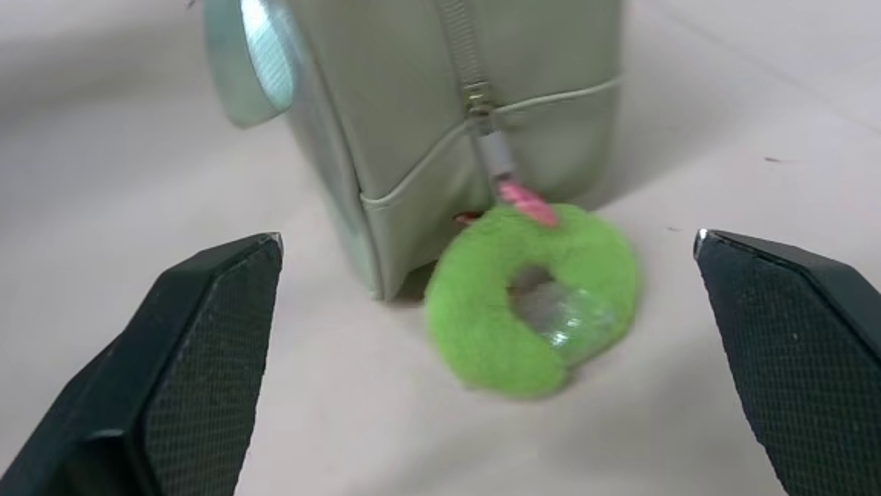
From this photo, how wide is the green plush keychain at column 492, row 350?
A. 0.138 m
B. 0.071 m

B. 0.071 m

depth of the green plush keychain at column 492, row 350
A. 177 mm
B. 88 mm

A. 177 mm

